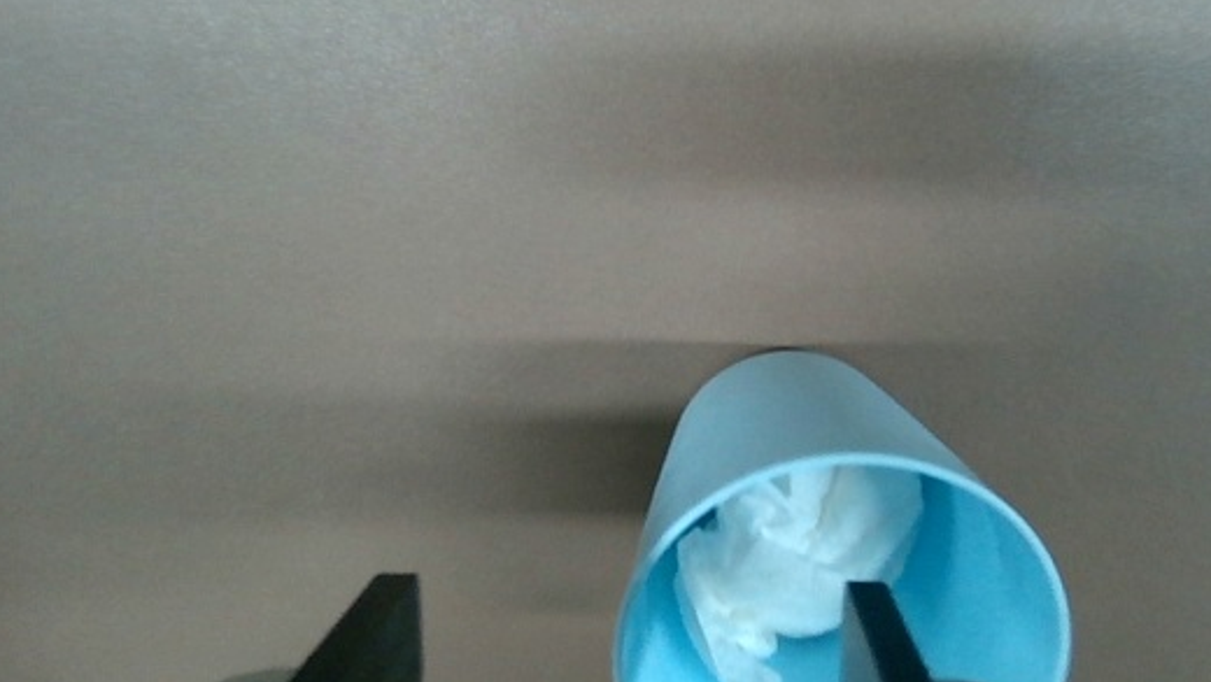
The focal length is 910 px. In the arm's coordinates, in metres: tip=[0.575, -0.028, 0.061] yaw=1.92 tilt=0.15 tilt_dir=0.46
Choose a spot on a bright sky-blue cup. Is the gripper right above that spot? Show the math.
Bright sky-blue cup: at (983, 601)
Spot straight below the gripper: (630, 644)
Offset right in the image ≈ 0.068 m
Offset up in the image ≈ 0.000 m
Image right, in the arm's axes = (cos(yaw), sin(yaw)) = (cos(1.92), sin(1.92)) = (-0.342, 0.940)
Image up, in the arm's axes = (-sin(yaw), cos(yaw)) = (-0.940, -0.342)
Move = offset right · image right + offset up · image up = 0.068 · (-0.342, 0.940) + 0.000 · (-0.940, -0.342) = (-0.023, 0.064) m
New position = tip + move = (0.575, -0.028) + (-0.023, 0.064) = (0.552, 0.036) m
Length of the move = √((-0.023)² + 0.064²) = 0.068 m
Lined up (within 0.02 m)? 0.068 ≥ 0.02, so no
